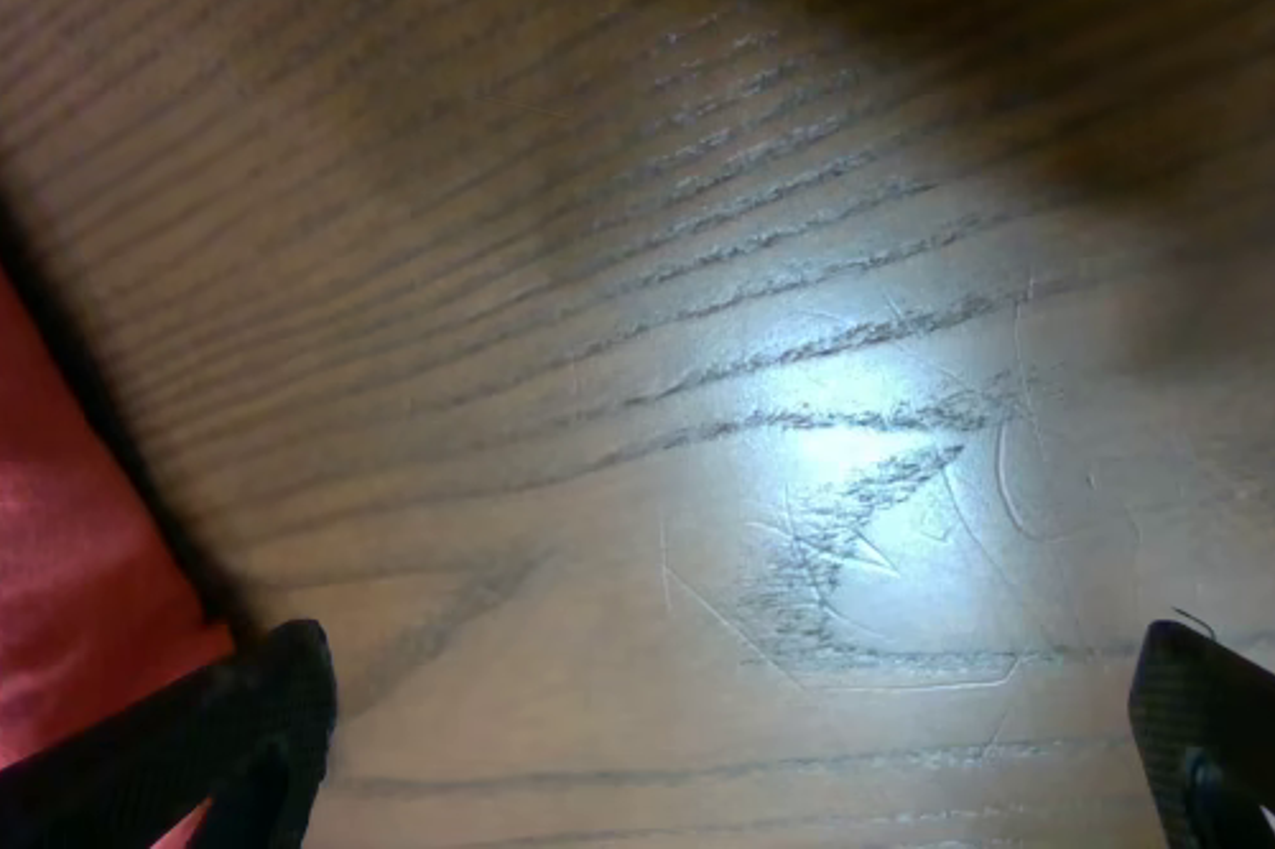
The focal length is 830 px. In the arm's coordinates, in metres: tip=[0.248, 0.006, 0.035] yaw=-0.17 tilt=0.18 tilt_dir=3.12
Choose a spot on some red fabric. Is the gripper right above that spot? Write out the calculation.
Red fabric: pixel (65, 628)
Going straight down, the gripper lands at: (783, 465)
Error right in the picture ≈ -0.132 m
Error up in the picture ≈ -0.038 m
Picture right, in the arm's axes = (cos(yaw), sin(yaw)) = (cos(-0.17), sin(-0.17)) = (0.986, -0.169)
Picture up, in the arm's axes = (-sin(yaw), cos(yaw)) = (0.169, 0.986)
Move = error right × picture right + error up × picture up = -0.132 × (0.986, -0.169) + (-0.038) × (0.169, 0.986) = (-0.137, -0.015) m
Goal = tip + move = (0.248, 0.006) + (-0.137, -0.015) = (0.111, -0.009) m
Distance to move = √((-0.137)² + (-0.015)²) = 0.138 m
Lined up (within 0.02 m)? 0.138 ≥ 0.02, so no
